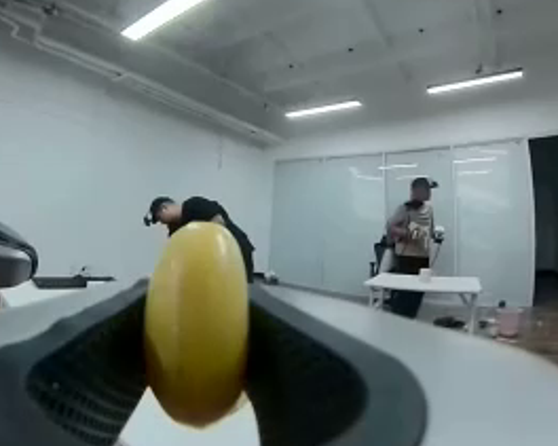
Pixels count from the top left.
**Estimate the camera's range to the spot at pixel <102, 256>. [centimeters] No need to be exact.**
Its depth is about 359 centimeters.

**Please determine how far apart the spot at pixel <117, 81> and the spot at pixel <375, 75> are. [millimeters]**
Somewhere around 4112 millimeters.

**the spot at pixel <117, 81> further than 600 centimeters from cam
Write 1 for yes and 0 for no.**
0

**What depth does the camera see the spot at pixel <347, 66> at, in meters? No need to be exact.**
Its depth is about 4.45 meters.

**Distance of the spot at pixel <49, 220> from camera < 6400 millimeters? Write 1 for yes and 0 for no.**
1

